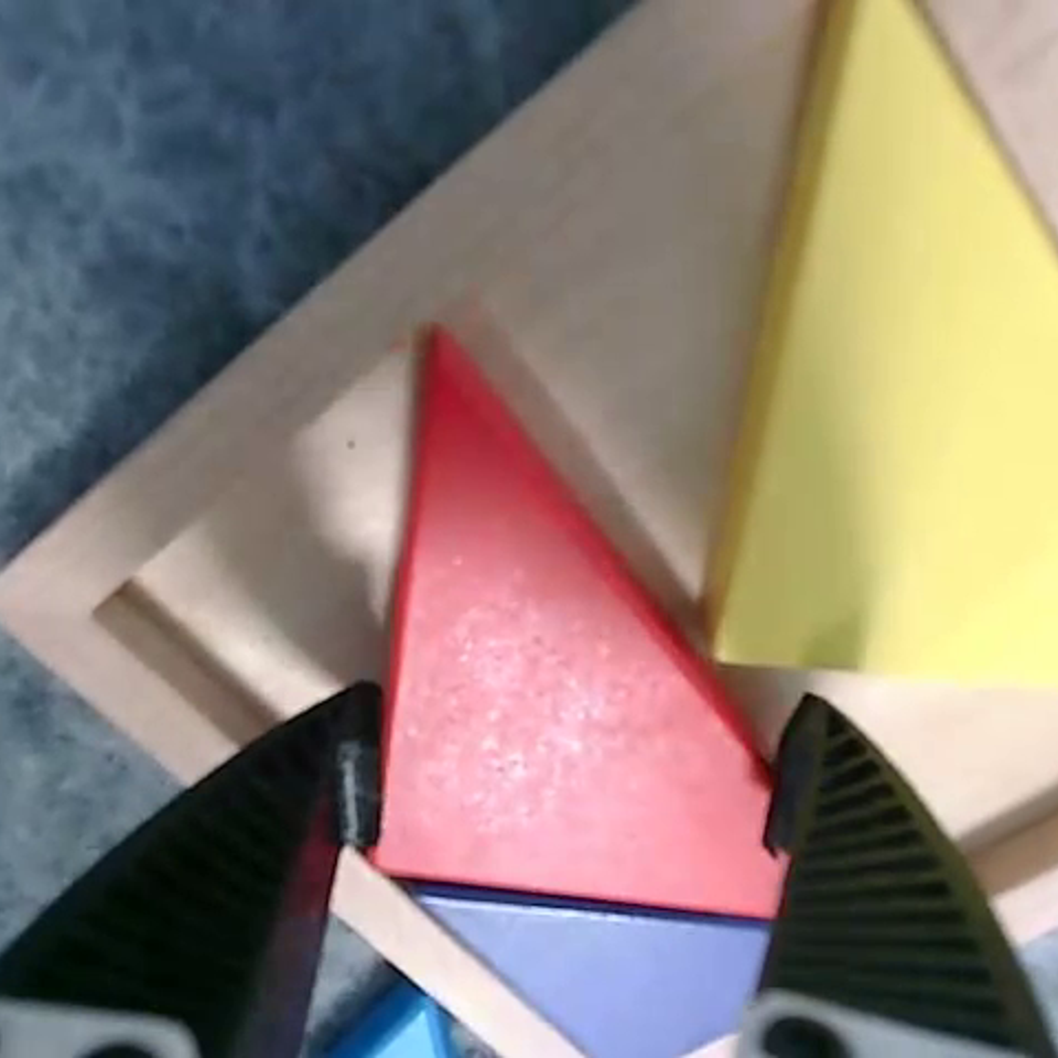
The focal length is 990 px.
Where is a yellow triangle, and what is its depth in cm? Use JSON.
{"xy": [926, 523], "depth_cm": 10.7}
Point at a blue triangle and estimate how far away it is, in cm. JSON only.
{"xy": [633, 981], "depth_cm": 13.8}
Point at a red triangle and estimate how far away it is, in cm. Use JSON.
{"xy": [569, 759], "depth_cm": 12.3}
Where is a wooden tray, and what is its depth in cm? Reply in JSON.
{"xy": [208, 594], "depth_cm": 11.9}
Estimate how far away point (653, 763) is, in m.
0.123
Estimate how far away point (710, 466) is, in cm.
11.0
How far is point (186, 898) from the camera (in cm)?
8.7
